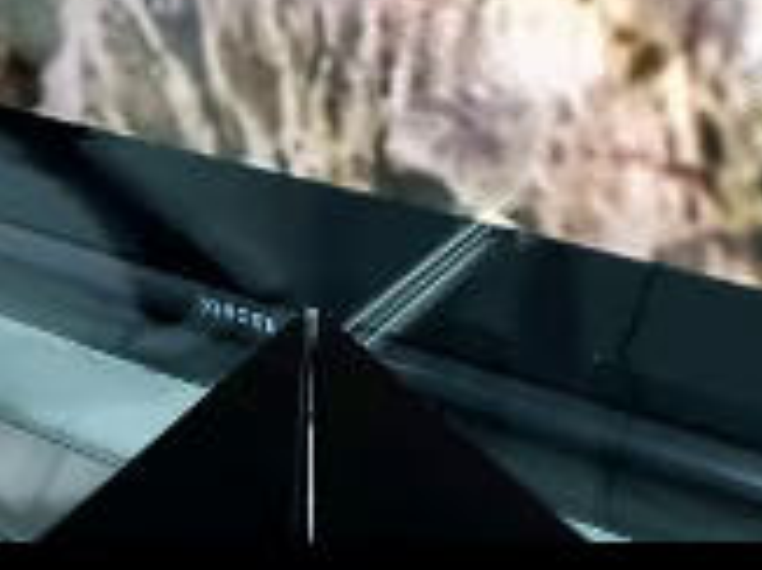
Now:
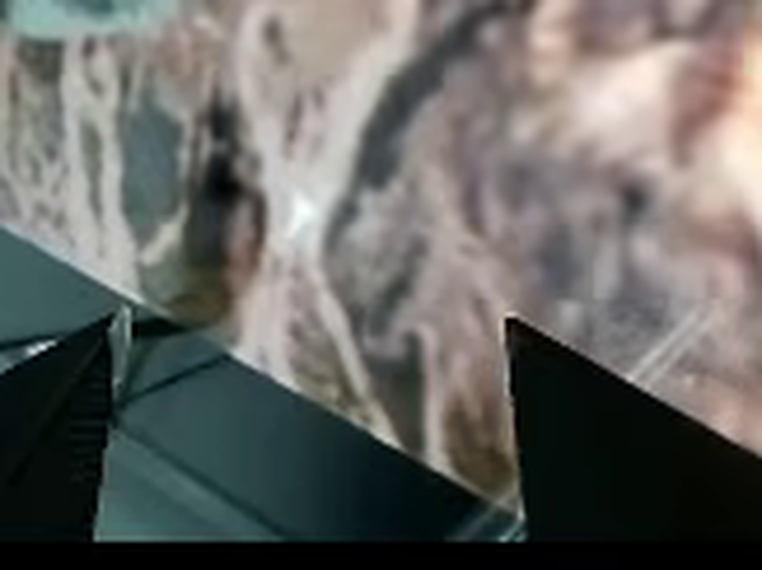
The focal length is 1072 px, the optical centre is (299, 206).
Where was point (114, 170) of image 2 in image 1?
out of view
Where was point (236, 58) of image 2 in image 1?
out of view
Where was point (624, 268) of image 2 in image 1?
out of view
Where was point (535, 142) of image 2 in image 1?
out of view
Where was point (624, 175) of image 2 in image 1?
out of view
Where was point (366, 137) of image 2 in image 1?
out of view
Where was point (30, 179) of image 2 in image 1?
out of view
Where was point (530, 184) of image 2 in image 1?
out of view
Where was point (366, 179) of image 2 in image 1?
out of view
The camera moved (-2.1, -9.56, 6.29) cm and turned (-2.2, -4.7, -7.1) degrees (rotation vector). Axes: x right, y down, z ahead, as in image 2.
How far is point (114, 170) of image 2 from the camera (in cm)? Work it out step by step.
Same point in image 1: out of view, so can't triangulate
Depth by eye ≈ 25.9 cm
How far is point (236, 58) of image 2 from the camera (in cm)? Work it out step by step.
Same point in image 1: out of view, so can't triangulate
Depth by eye ≈ 23.1 cm
